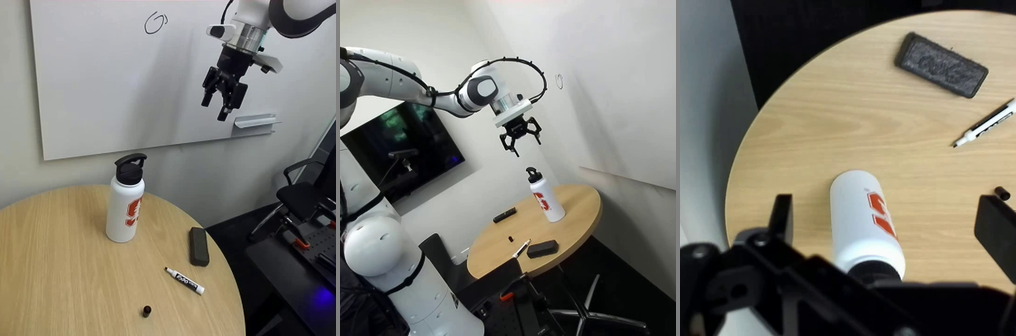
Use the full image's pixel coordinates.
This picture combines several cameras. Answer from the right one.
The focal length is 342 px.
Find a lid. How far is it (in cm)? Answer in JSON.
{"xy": [874, 270], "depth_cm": 38.2}
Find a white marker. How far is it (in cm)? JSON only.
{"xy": [989, 123], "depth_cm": 53.4}
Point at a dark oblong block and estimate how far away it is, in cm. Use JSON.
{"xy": [941, 65], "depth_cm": 48.6}
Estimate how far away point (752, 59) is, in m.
1.18
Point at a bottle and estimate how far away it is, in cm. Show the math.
Position in the image: (855, 210)
Edges: (831, 228), (893, 225)
Size in pixels = √((893 − 831)² + (228 − 225)²) = 62 px
Real size ≈ 8.6 cm
Distance = focal length × real size / size in pixels = 342 × 8.6 / 62 = 47.4 cm
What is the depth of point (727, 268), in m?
0.11
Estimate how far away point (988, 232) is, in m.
0.15
